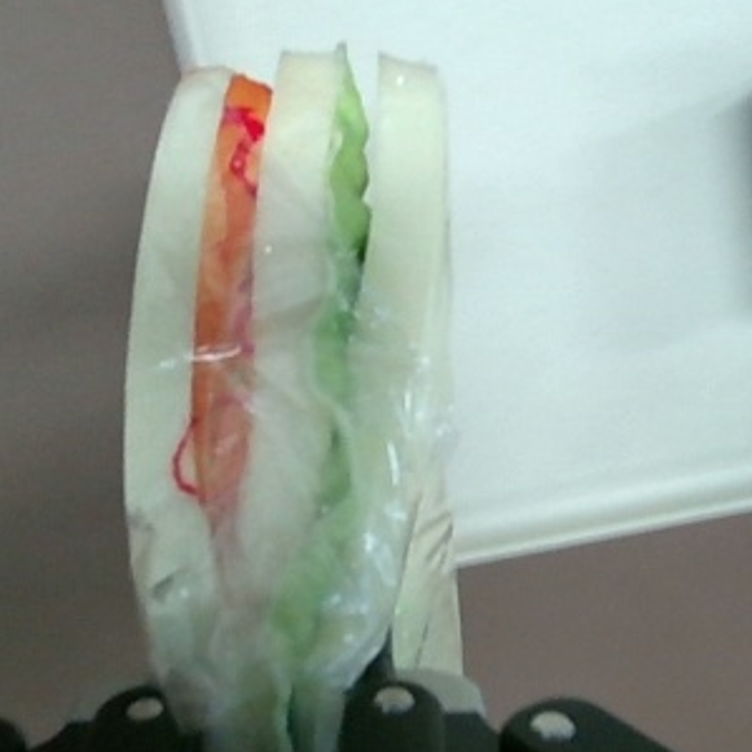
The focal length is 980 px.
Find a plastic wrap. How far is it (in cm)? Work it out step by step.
Location: (285, 353)
Endpoints: (126, 471), (438, 469)
Size in pixels = sqrt((438 - 126)^2 + (471 - 469)^2) = 312 px
Actual size: about 4.5 cm
Depth = focal length * actual size / size in pixels = 980 * 4.5 / 312 = 14.1 cm
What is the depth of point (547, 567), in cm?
37.1
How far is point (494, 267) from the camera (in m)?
0.34
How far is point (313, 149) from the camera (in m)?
0.15
